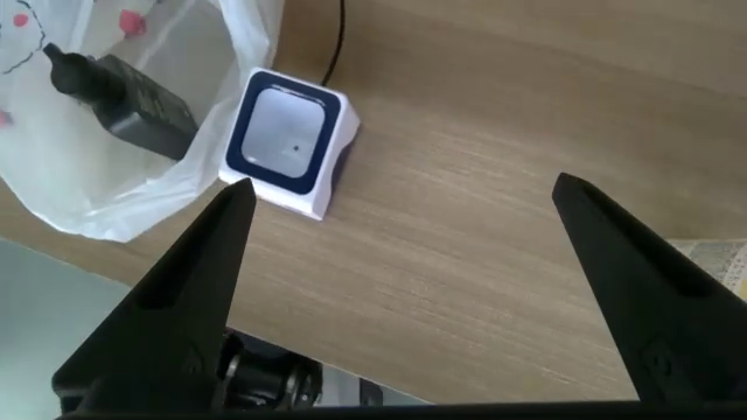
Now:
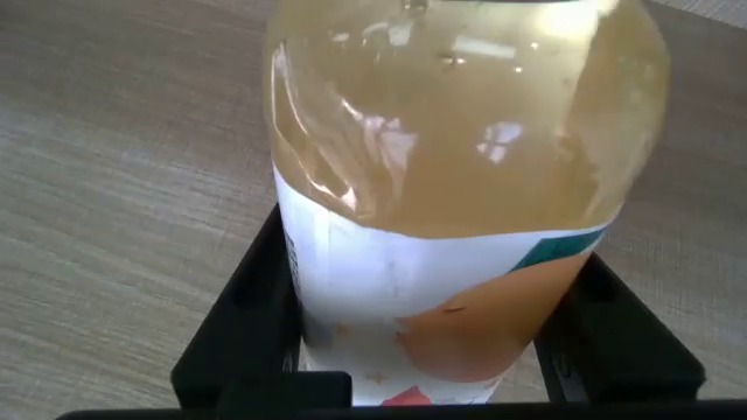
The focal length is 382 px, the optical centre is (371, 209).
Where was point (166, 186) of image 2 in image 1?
[486, 151]
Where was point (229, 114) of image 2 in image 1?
[511, 109]
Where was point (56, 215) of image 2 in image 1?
[438, 167]
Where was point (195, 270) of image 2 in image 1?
[507, 193]
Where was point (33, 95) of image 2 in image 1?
[410, 104]
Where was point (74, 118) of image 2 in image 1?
[433, 116]
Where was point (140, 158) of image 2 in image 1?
[470, 136]
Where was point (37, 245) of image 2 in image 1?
[434, 182]
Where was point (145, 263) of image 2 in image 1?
[484, 190]
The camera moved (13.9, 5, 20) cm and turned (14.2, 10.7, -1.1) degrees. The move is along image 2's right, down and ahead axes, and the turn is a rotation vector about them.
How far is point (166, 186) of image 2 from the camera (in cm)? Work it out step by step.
Match in image 1: (486, 151)
Lens distortion: small
Corrected for the turn = (486, 151) rotated by (-14.2, -10.7, 1.1) degrees = (411, 248)
Shift in x = 411 − 166 = 245 px
Pixels from centre = 411 − 371 = 40 px
Depth = (focal length × move right − pixels from centre × move ahead) / shift = (382 × 13.9 − 40 × 20) / 245 = (5309.8 − 800) / 245 = 4509.8 / 245 = 18.4 cm
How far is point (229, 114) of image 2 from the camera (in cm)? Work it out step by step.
Match in image 1: (511, 109)
Lens distortion: small
Corrected for the turn = (511, 109) rotated by (-14.2, -10.7, 1.1) degrees = (432, 210)
Shift in x = 432 − 229 = 203 px
Pixels from centre = 432 − 371 = 61 px
Depth = (focal length × move right − pixels from centre × move ahead) / shift = (382 × 13.9 − 61 × 20) / 203 = (5309.8 − 1220) / 203 = 4089.8 / 203 = 20.1 cm
